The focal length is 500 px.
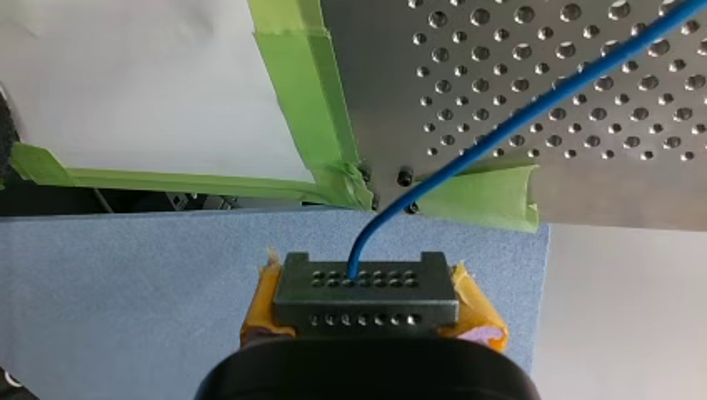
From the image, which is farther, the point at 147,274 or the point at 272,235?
the point at 147,274

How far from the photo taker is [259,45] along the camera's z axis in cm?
29.0

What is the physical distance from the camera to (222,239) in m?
0.43

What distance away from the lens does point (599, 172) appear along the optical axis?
0.31 meters

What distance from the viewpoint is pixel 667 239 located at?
536 mm

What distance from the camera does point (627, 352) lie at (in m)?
0.72

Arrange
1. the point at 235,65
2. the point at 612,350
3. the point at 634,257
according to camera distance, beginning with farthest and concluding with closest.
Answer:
1. the point at 612,350
2. the point at 634,257
3. the point at 235,65

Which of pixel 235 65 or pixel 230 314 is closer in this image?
pixel 235 65

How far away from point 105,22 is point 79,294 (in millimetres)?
299

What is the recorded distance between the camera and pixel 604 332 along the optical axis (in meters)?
0.70

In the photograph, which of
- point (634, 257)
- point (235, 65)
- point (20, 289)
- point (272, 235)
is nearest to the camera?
point (235, 65)

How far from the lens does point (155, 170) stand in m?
0.42

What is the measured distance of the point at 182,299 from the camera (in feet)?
1.59

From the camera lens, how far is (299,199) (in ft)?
1.34

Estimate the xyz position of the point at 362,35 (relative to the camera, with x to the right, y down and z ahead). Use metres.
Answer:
(0.004, -0.095, 0.268)

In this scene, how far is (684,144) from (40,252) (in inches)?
20.28

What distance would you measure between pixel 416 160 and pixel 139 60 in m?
0.19

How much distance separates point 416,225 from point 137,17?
0.24 meters

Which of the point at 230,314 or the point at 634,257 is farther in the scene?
the point at 634,257

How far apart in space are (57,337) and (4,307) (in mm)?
62

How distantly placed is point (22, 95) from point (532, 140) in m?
0.38

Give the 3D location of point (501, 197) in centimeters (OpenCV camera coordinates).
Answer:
(9.5, -1.1, 32.7)

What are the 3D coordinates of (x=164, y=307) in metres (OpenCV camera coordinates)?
(-0.189, 0.092, 0.497)
